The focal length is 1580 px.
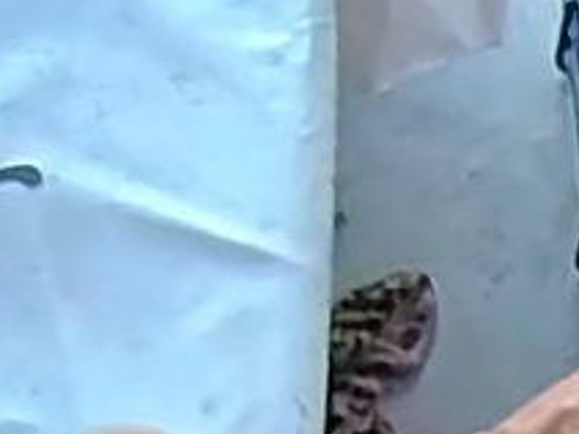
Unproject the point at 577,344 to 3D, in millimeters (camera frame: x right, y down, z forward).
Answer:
(216, 96, 1182)

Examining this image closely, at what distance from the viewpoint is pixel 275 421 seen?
49.5 centimetres

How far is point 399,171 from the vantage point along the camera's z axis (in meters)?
1.28

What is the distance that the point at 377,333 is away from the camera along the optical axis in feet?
3.83

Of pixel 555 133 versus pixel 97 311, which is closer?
pixel 97 311

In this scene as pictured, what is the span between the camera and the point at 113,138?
573 millimetres

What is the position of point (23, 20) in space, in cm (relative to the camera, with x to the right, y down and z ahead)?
(-10.2, -7.5, 60.8)

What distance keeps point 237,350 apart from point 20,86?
0.477ft

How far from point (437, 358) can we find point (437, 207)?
15.3 cm

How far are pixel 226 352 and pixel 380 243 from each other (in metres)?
0.72

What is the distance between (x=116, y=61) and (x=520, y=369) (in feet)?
2.05

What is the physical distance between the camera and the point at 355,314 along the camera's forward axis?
117.3cm

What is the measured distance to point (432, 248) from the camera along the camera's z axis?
1232mm

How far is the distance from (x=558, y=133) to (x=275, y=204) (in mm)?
826

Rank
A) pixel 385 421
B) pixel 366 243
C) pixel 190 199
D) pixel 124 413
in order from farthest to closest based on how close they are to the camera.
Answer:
pixel 366 243
pixel 385 421
pixel 190 199
pixel 124 413

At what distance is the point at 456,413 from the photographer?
1118 mm

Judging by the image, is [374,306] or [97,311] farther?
[374,306]

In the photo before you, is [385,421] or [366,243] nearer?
[385,421]

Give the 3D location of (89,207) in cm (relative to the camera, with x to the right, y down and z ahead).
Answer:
(-7.0, -0.3, 54.9)

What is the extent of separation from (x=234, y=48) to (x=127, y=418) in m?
0.16

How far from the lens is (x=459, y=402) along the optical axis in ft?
3.67

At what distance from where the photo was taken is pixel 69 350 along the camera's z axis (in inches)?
20.26

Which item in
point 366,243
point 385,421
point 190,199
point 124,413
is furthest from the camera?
point 366,243
